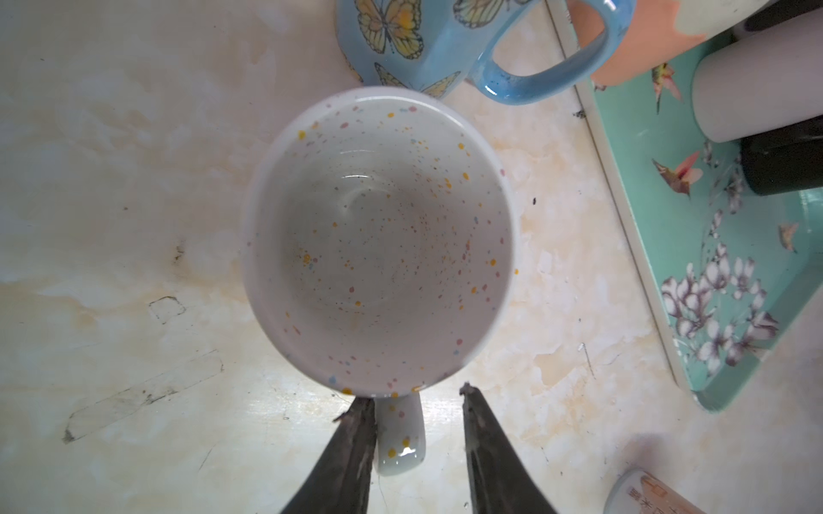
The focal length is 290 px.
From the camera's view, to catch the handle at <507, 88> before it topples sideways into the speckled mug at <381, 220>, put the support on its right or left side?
left

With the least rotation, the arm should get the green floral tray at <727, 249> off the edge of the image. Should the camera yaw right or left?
left

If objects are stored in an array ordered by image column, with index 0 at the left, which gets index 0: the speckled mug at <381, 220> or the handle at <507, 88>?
the speckled mug

